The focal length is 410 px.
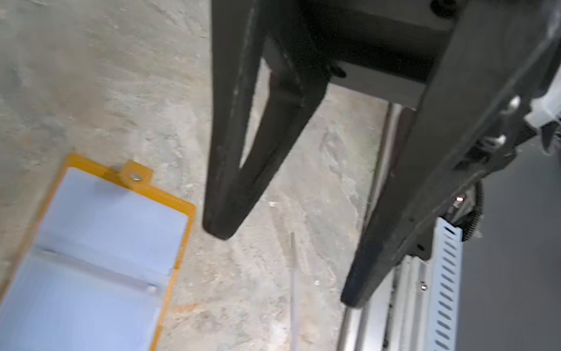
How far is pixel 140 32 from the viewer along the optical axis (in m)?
0.43

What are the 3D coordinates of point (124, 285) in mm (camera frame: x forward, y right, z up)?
(291, -113, -76)

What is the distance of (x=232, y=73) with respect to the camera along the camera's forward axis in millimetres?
124

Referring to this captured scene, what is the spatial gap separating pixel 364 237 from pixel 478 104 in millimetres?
41

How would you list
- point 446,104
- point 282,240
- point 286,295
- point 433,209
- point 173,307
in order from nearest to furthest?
1. point 446,104
2. point 433,209
3. point 173,307
4. point 286,295
5. point 282,240

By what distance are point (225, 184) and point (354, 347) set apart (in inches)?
11.27

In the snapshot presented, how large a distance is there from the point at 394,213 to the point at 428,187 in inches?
0.42

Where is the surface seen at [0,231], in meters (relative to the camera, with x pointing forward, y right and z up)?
(0.282, -0.191, -0.037)

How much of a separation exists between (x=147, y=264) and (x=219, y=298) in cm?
6.3

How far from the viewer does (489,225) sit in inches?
21.18

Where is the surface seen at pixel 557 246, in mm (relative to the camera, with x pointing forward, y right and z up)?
(592, 413, -101)

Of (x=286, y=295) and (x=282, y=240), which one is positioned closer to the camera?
(x=286, y=295)

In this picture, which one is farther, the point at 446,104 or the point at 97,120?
the point at 97,120

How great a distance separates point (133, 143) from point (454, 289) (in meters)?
0.37

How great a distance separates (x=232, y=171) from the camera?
12.9 cm

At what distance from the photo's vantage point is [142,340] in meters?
0.28

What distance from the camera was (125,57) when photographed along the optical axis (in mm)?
403

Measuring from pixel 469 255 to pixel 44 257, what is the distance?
17.67 inches

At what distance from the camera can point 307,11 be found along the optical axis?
0.15m

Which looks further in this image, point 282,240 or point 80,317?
point 282,240

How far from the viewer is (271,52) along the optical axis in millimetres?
140

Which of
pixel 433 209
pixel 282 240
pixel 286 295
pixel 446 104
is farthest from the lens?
pixel 282 240

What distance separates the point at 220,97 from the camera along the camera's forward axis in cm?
12.7
